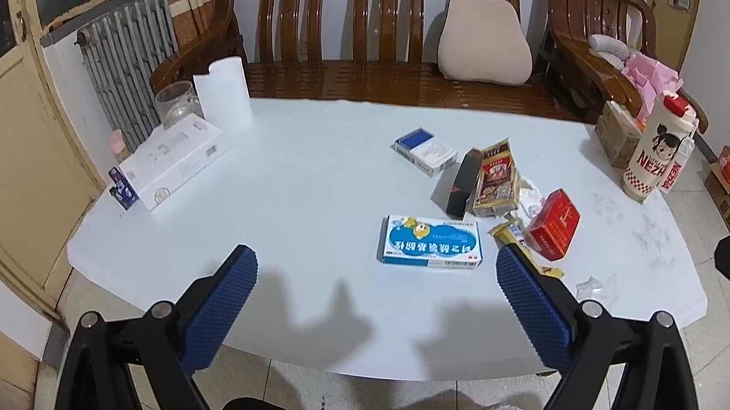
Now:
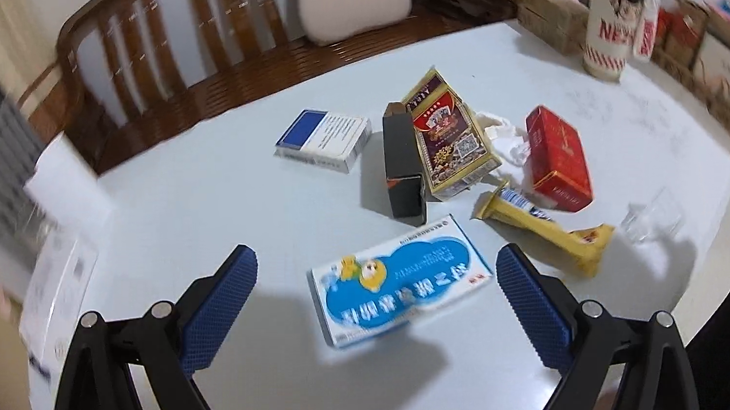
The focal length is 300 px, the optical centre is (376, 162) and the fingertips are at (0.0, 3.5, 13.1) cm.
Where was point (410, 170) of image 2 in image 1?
[466, 189]
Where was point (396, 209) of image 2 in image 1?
[449, 207]
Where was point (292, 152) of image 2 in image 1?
[403, 149]
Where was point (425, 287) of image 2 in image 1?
[444, 248]
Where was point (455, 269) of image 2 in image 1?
[464, 247]
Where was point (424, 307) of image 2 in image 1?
[439, 258]
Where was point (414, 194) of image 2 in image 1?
[462, 202]
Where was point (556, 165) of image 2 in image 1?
[547, 223]
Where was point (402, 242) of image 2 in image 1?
[444, 222]
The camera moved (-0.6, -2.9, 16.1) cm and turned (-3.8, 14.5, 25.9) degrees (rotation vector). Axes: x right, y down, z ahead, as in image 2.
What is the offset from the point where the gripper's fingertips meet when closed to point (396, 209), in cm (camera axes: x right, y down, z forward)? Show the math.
Match in image 1: (449, 207)
Lens distortion: small
Corrected for the turn = (449, 207) rotated by (3.8, -14.5, -25.9) degrees = (381, 168)
Shift in y = 168 - 209 = -41 px
Pixels from centre = 168 - 162 = 6 px
Depth = (focal length * move down - pixels from centre * move ahead) / shift = (300 * (-2.9) - 6 * 16.1) / (-41) = (-870 - 96.6) / (-41) = -966.6 / (-41) = 23.6 cm
Right of the camera = (x - centre x) * depth / focal length = (396 - 376) * 23.6 / 300 = 1.6 cm
Down from the camera = (y - centre y) * depth / focal length = (209 - 162) * 23.6 / 300 = 3.7 cm
Offset = (right, down, depth) - fingertips = (1.6, 3.7, 23.6) - (0.0, 3.5, 13.1) = (1.6, 0.2, 10.5) cm
Would the fingertips close on that exact spot? no
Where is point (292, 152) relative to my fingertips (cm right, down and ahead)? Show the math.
Match in image 1: (403, 149)
Lens distortion: too large to triangulate
Depth: about 29.4 cm
Right of the camera: about -8.5 cm
Down from the camera: about -1.1 cm
Offset = (right, down, depth) - fingertips = (-8.5, -1.1, 29.4) - (0.0, 3.5, 13.1) = (-8.5, -4.6, 16.3) cm
Would the fingertips close on that exact spot? no
